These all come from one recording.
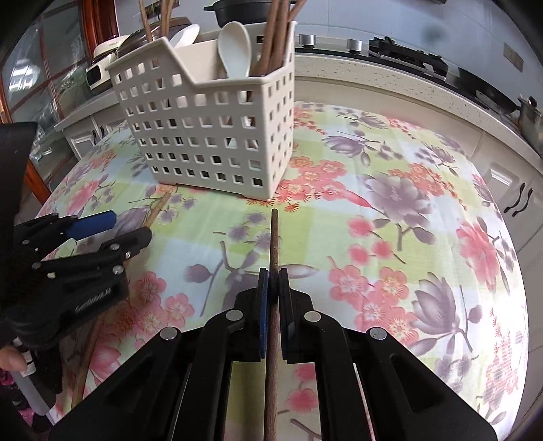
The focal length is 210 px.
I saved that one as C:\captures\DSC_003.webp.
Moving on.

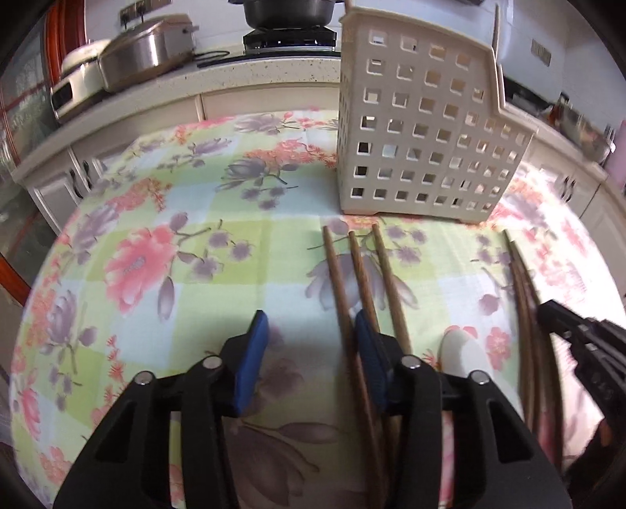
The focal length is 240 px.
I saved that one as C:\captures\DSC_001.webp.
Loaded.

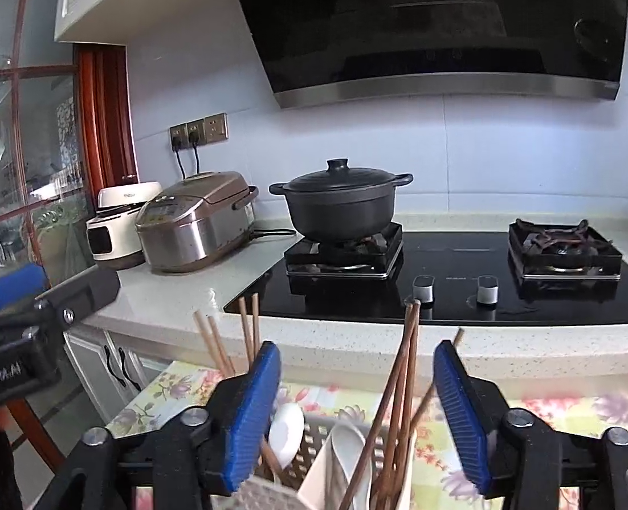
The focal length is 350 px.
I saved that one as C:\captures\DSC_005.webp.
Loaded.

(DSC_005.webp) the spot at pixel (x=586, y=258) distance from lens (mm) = 505
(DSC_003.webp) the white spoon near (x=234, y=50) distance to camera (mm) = 133
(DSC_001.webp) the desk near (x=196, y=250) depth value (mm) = 164
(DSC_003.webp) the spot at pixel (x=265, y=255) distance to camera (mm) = 154
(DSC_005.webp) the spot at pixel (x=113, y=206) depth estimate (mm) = 945
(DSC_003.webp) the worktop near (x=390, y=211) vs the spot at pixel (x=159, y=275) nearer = spot at pixel (x=159, y=275)
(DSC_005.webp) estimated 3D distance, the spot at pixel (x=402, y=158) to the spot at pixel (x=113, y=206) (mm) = 867
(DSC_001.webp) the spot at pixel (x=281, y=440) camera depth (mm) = 92
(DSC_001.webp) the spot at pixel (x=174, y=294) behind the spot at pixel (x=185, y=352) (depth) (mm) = 23
